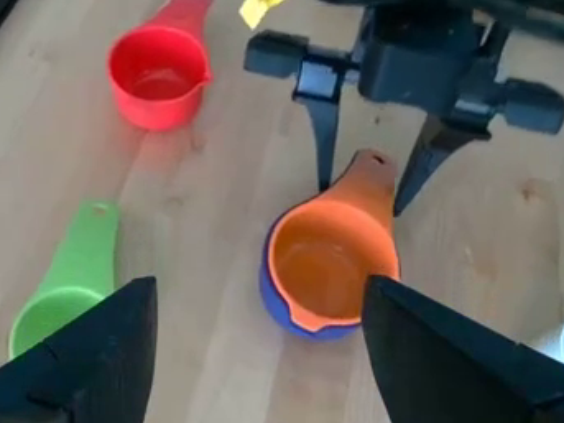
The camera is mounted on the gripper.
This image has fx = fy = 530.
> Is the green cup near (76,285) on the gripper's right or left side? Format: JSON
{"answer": "left"}
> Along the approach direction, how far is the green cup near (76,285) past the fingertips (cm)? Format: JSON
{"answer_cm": 20.0}
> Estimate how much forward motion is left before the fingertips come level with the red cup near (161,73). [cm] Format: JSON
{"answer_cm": 34.9}
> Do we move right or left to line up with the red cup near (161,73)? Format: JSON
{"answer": "left"}
